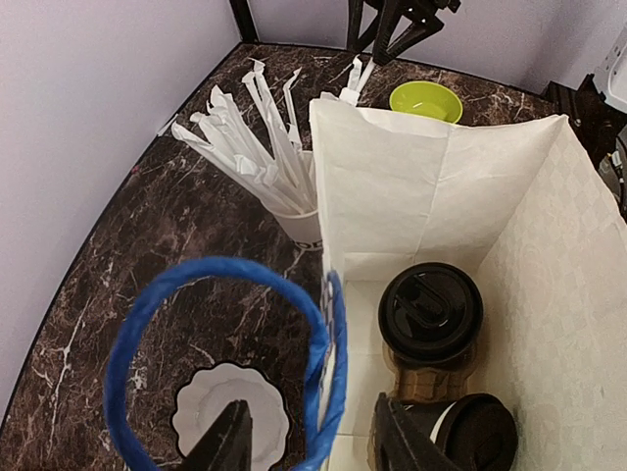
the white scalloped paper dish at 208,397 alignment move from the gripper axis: 12 centimetres left and 23 centimetres down
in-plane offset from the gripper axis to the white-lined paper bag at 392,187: 5 centimetres right and 3 centimetres up
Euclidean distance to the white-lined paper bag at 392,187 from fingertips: 16 centimetres
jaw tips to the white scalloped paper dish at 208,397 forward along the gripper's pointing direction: 18 centimetres
